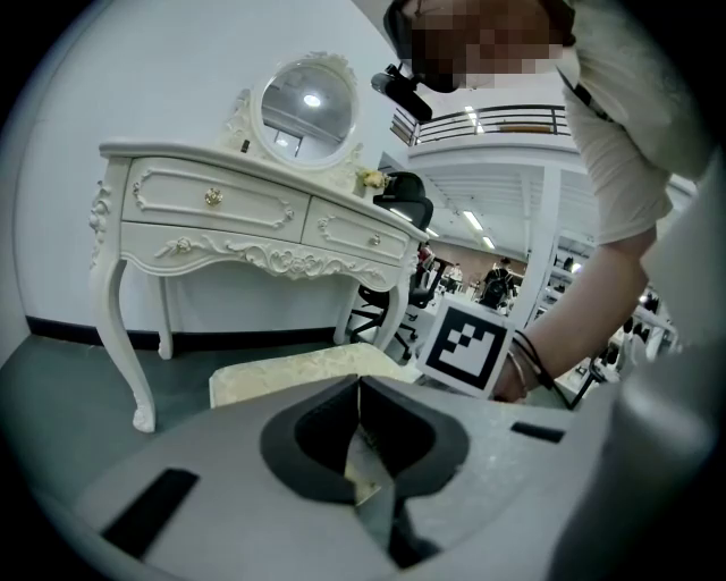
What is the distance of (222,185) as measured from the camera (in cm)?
23.8

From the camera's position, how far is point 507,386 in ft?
0.384

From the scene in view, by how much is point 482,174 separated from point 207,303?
12.088 feet

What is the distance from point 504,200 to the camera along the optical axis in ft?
9.143

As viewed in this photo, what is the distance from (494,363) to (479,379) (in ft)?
0.054

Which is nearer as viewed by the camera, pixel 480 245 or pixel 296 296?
pixel 296 296

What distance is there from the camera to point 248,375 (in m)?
0.213

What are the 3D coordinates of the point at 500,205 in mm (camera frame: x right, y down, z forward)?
(3210, -1942, 3041)

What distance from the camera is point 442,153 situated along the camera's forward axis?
2330 millimetres

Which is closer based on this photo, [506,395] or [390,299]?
[506,395]

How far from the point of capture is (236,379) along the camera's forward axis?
0.197 metres

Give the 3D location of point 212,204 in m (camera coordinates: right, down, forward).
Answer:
(-0.273, -0.156, 0.233)

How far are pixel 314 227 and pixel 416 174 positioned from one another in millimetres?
3677

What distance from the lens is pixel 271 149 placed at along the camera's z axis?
52.6 centimetres

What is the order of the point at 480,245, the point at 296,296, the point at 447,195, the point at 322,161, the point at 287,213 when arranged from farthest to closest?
the point at 480,245 > the point at 447,195 > the point at 296,296 > the point at 322,161 > the point at 287,213

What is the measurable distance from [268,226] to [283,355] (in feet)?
2.434

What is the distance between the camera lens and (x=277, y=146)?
1.758 ft

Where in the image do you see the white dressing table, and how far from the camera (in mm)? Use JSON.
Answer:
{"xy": [228, 210], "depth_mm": 266}
